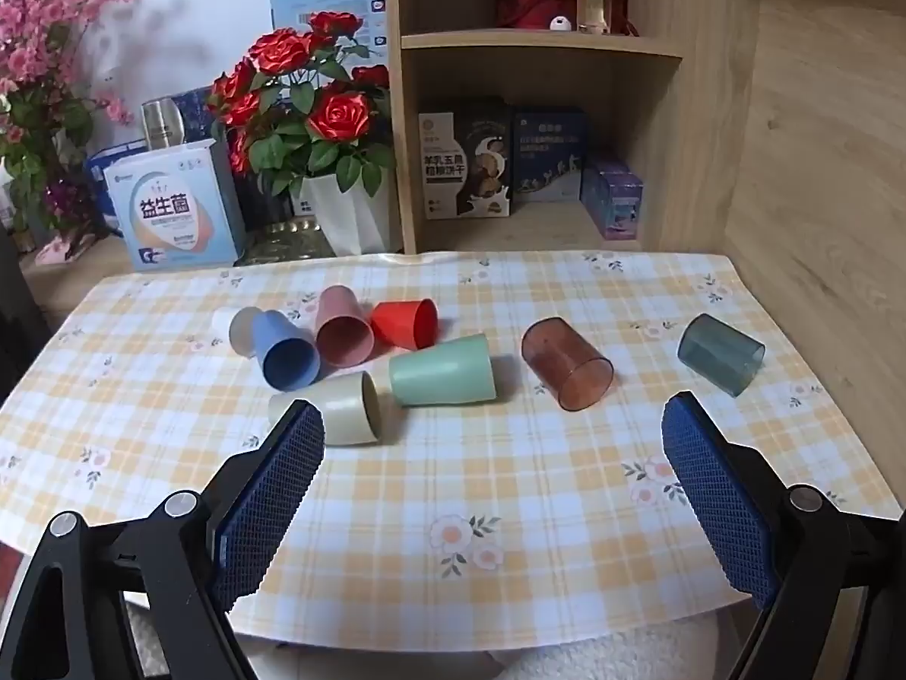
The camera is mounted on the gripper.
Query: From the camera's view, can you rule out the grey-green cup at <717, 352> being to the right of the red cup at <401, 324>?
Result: no
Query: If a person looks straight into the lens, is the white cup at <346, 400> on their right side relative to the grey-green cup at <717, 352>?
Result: yes
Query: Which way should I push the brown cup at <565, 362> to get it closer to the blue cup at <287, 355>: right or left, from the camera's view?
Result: left
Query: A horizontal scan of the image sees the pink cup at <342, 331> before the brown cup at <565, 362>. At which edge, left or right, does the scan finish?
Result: right
